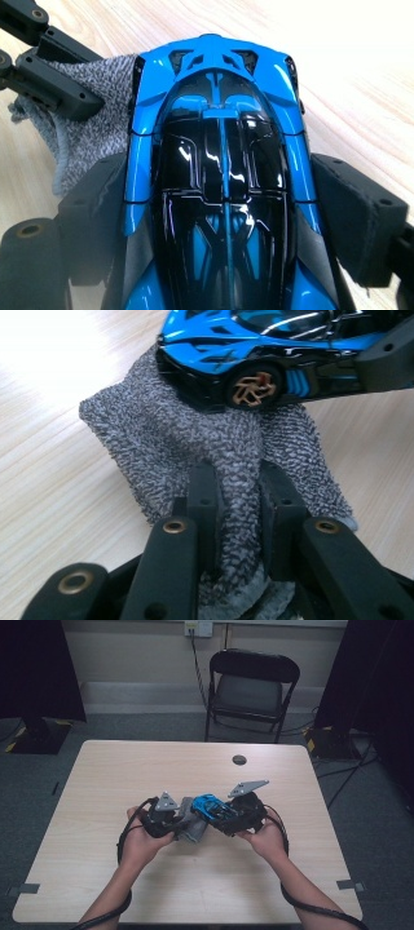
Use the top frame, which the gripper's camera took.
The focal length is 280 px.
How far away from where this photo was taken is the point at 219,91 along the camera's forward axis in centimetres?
8.9

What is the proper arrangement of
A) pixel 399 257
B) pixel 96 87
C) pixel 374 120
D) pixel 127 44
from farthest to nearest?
pixel 127 44 > pixel 374 120 > pixel 96 87 > pixel 399 257

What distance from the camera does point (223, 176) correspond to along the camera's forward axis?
72 mm

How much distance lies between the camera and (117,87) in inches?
5.29

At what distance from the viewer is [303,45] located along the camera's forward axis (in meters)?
0.27

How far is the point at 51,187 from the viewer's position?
0.664 feet

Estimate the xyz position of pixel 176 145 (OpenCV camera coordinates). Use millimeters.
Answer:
(-8, -3, 77)

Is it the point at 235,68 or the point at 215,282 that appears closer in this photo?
the point at 215,282

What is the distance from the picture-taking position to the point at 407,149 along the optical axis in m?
0.21

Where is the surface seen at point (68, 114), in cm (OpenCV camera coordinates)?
(-6.9, -2.0, 13.5)

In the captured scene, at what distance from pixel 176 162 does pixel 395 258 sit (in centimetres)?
5.6

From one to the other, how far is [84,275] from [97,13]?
32.3 cm

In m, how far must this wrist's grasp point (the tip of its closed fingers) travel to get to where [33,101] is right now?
0.10

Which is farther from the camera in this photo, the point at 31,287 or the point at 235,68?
the point at 235,68

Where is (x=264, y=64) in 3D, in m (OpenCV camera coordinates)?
(0.020, -0.032, 0.099)

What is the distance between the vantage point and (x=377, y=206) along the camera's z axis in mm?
64

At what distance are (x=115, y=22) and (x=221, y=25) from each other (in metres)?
0.12

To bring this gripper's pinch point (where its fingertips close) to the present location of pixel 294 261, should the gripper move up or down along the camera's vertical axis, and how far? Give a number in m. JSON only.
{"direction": "down", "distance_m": 0.020}

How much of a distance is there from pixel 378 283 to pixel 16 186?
23.0 cm

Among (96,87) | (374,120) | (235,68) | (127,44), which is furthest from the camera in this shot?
(127,44)

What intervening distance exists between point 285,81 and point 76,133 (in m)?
0.11

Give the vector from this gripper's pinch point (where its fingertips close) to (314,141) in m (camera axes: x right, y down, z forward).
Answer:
(0.078, -0.017, 0.104)

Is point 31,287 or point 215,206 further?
point 215,206

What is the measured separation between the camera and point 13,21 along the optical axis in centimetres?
13.6

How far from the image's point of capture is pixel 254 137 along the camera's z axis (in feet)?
0.26

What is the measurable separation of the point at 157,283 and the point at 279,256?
1.21 inches

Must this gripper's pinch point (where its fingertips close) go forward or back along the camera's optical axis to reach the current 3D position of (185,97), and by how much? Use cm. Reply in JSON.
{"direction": "back", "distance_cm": 2.5}
